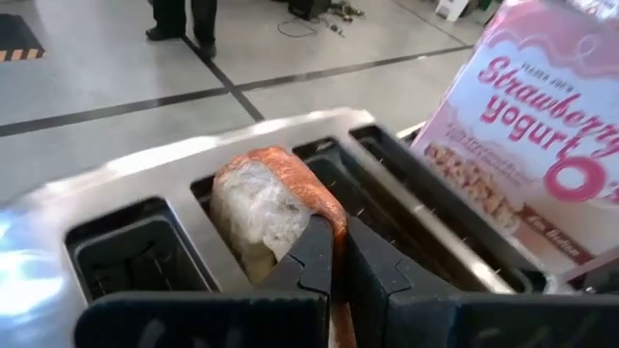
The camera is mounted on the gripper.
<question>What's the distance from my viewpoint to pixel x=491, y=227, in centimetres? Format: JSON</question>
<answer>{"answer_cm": 18.8}</answer>
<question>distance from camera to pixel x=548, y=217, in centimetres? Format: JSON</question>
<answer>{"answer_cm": 28.6}</answer>
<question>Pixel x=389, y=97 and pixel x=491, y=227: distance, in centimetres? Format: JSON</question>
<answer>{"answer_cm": 260.8}</answer>
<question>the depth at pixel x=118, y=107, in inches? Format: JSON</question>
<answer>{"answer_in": 65.2}</answer>
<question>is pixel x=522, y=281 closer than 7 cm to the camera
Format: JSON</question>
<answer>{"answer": false}</answer>
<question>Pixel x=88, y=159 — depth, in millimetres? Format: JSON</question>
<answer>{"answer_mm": 1388}</answer>
